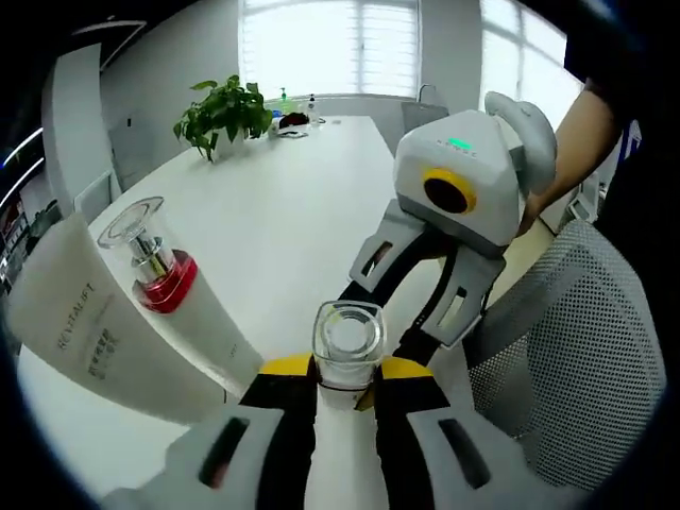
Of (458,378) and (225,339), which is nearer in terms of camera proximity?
(225,339)

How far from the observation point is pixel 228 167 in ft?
2.061

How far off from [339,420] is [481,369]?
0.149m

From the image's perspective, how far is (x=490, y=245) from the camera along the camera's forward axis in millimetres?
104

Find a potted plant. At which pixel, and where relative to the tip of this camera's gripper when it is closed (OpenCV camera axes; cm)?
(225, 112), offset (-39.8, -52.8, 44.0)

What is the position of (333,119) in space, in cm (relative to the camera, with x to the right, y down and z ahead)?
(-8.2, -92.4, 134.3)

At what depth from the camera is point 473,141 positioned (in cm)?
7.5

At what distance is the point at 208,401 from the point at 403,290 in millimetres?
225

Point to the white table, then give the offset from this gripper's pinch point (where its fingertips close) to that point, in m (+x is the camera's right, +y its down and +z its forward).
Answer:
[286, 213], offset (-0.102, -0.124, 0.262)

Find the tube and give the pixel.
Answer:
(89, 339)

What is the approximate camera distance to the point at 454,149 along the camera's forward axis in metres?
0.076

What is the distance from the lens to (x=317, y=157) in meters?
0.635

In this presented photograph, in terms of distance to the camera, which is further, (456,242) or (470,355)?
(470,355)

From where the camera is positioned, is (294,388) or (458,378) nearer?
(294,388)

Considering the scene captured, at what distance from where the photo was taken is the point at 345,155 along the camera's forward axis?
64.6 cm

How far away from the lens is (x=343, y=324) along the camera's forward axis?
10.2cm

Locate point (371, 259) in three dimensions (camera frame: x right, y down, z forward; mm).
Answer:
(17, 4, 149)

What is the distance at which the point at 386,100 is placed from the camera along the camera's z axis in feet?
5.956

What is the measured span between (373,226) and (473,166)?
27.9 cm

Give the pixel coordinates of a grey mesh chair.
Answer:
(564,360)

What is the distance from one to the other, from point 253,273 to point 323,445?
218 mm

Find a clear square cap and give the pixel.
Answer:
(349, 343)
